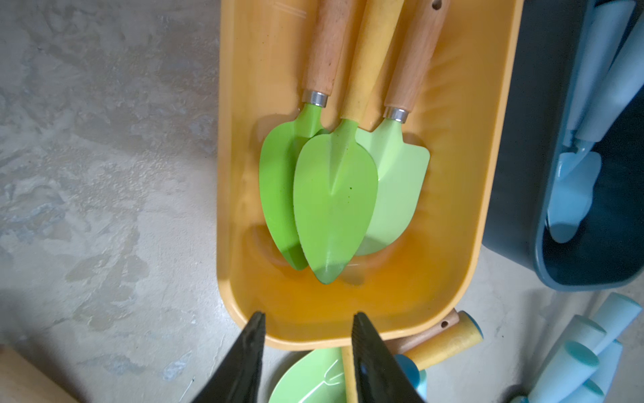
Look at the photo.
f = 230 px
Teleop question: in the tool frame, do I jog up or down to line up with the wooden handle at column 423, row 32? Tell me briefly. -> The gripper should go up.
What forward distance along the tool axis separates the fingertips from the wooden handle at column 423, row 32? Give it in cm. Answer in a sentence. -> The wooden handle at column 423, row 32 lies ahead of the gripper tips, along the gripper axis, by 12.3 cm.
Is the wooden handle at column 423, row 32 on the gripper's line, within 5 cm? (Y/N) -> N
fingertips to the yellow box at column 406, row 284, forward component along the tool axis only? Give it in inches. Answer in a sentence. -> Moving straight along its axis, the tool tip reaches the level of the yellow box at column 406, row 284 after 2.4 in.
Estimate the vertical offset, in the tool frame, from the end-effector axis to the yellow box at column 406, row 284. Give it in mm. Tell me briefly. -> Go 44 mm down.
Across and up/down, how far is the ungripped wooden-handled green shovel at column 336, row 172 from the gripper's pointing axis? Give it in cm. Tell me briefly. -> Go 1.5 cm to the right and 3.0 cm up.
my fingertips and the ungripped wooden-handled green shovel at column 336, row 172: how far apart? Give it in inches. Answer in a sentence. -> The ungripped wooden-handled green shovel at column 336, row 172 sits 3.7 in from the gripper's fingertips.
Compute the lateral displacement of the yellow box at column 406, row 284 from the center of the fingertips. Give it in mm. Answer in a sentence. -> The side offset from the fingertips to the yellow box at column 406, row 284 works out to 68 mm to the right.
